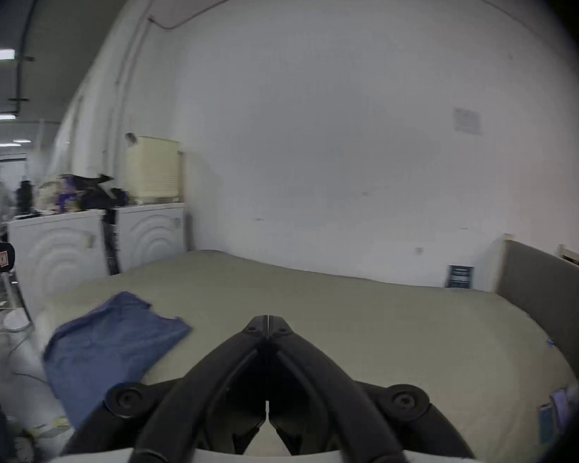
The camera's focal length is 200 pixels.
Query: How much more remote from the camera is point (426, 248) than point (98, 223)?
Result: Approximately 9 in.
Query: How much more remote from the camera is point (348, 261) than point (141, 285)?
Result: Approximately 16 in.
Query: How much more remote from the camera is point (247, 116) than point (123, 320)?
Result: Approximately 30 in.
Query: If I'm looking through this camera, how far away is point (408, 208)?
Result: Approximately 38 in.
Query: How far apart are point (426, 248) and point (123, 320) in real space, point to point?
Result: Approximately 55 in.
Query: Say how far point (348, 261) is from point (141, 285).
Result: Approximately 42 in.
